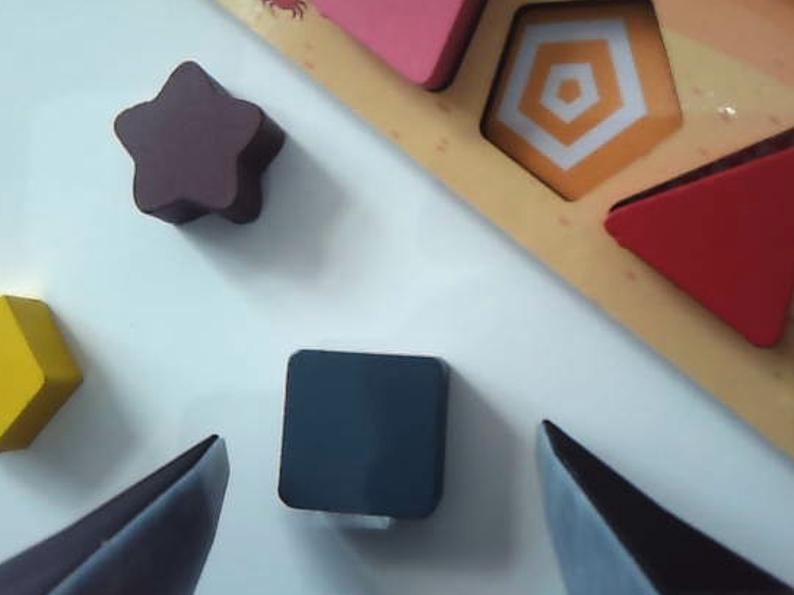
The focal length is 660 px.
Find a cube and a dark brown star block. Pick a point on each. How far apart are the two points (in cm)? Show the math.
Cube: pixel (362, 435), depth ≈ 13.1 cm
Dark brown star block: pixel (194, 143), depth ≈ 14.1 cm
Offset across the image ≈ 7.0 cm
Depth offset = 14.1 - 13.1 = 1.0 cm
Total distance = √(offset across the image² + depth offset²) = √(7.0² + 1.0²) = 7.1 cm
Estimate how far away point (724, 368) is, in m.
0.12
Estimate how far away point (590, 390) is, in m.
0.13
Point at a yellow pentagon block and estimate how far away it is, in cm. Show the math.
Pixel: (2, 372)
Edges: (13, 296), (13, 449)
Span in pixels = 449 - 296 = 153 px
Physical span ≈ 3.5 cm
Distance = focal length · physical span / span in pixels = 660 · 3.5 / 153 = 15.1 cm
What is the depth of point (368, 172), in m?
0.14
